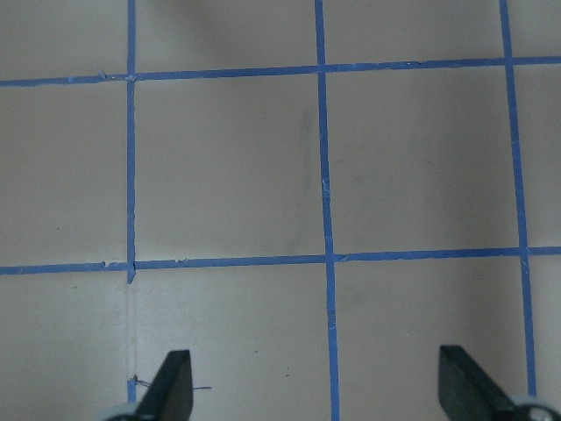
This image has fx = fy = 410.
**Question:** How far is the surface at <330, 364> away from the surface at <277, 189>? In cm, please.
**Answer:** 22.4

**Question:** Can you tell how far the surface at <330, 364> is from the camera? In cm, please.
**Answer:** 49.5

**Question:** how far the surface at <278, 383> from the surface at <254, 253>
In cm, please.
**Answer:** 16.0

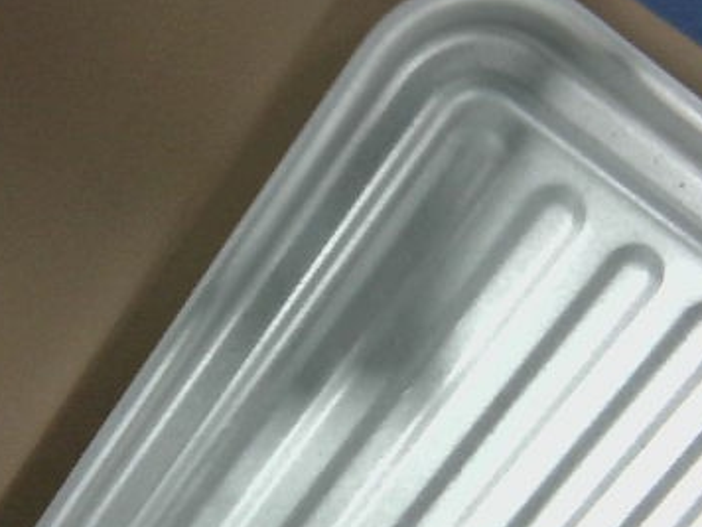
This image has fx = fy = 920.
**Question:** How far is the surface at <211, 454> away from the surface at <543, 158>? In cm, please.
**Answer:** 9.1

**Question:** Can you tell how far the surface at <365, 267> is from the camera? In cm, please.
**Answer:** 18.4

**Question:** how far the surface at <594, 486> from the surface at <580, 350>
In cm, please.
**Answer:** 3.1

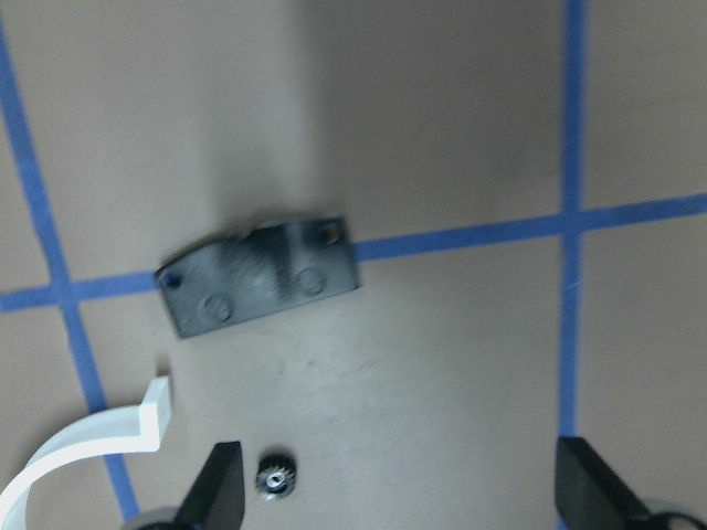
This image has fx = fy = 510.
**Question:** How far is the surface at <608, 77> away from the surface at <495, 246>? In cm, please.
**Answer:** 8.9

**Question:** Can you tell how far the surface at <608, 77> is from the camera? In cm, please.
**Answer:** 22.6

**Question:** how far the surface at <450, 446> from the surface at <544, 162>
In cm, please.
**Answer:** 15.6

